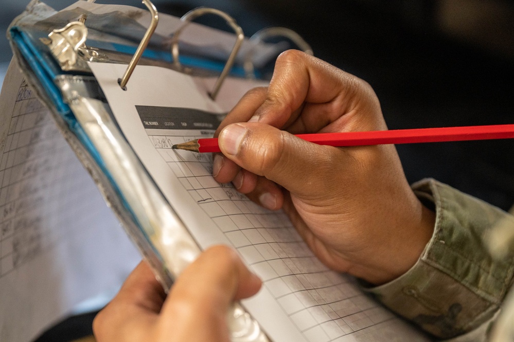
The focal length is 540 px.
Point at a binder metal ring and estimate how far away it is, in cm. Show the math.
Location: (234, 49)
Opposite edges: (195, 8), (226, 77)
Span in pixels = sqrt((226 - 195)^2 + (77 - 8)^2) = 76 px
Actual span ≈ 4.5 cm
Distance = focal length * actual span / span in pixels = 540 * 4.5 / 76 = 32.0 cm
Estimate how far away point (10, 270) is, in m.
0.28
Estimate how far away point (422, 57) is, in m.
0.40
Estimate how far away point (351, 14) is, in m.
0.42
